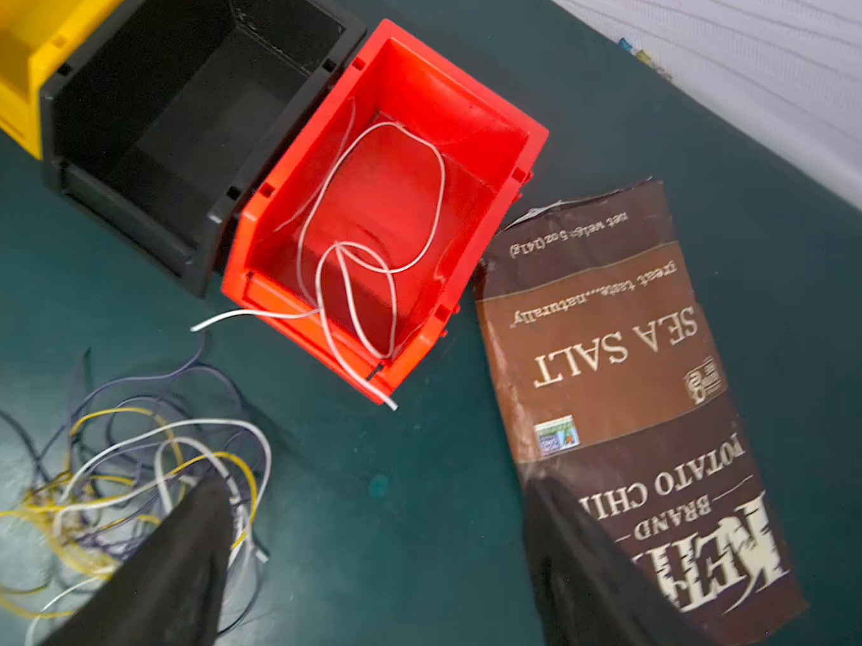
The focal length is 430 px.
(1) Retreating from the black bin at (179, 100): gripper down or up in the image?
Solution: Down
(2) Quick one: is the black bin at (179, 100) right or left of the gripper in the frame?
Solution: Left
